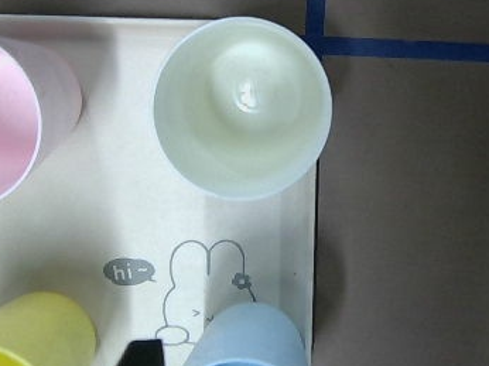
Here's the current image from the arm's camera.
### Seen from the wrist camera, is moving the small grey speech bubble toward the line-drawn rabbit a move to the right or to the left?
Right.

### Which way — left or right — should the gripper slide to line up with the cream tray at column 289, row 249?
Left.

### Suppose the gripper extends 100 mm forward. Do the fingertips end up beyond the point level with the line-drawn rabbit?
No.

